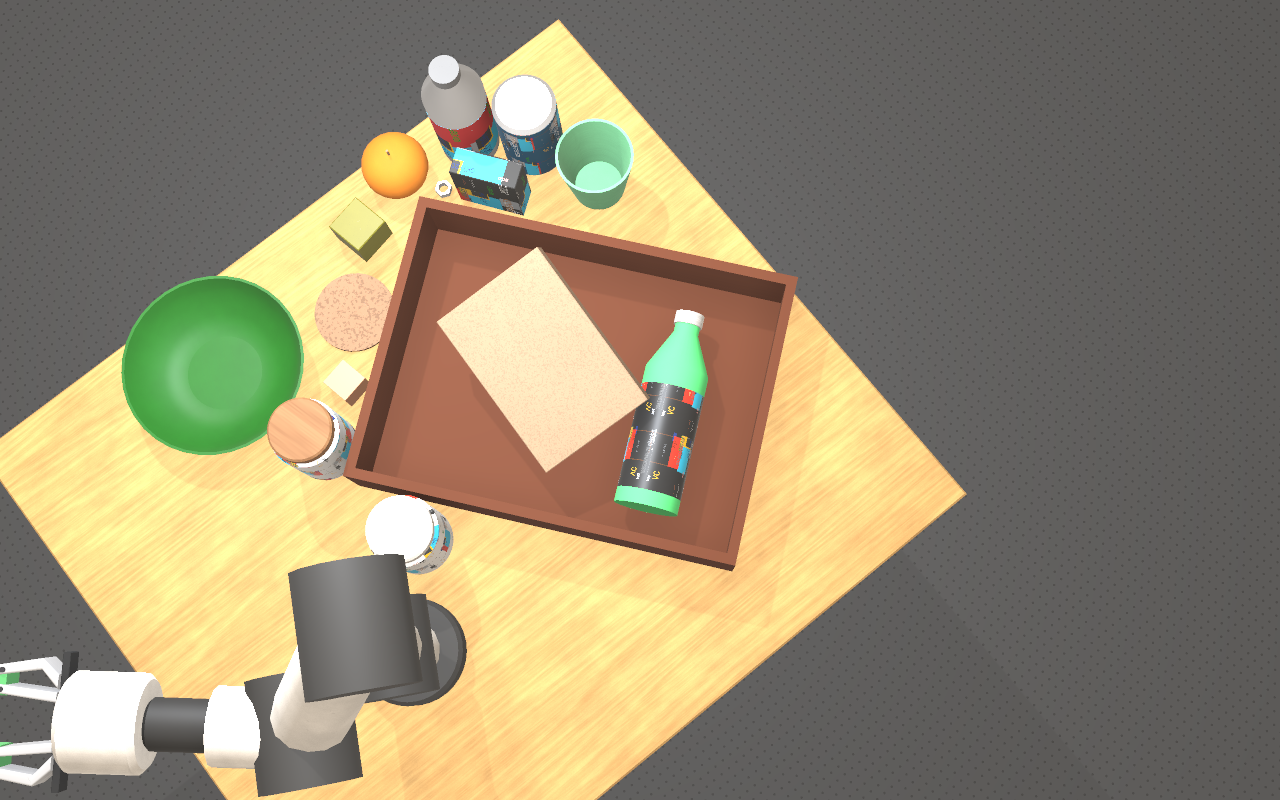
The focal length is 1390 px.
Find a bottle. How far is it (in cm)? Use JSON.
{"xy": [459, 108], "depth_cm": 139.4}
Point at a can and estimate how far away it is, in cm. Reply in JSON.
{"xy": [527, 122], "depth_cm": 140.9}
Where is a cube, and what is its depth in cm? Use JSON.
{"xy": [347, 382], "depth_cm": 145.4}
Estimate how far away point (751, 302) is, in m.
1.489
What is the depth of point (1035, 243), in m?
2.215
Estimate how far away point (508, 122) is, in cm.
140.9
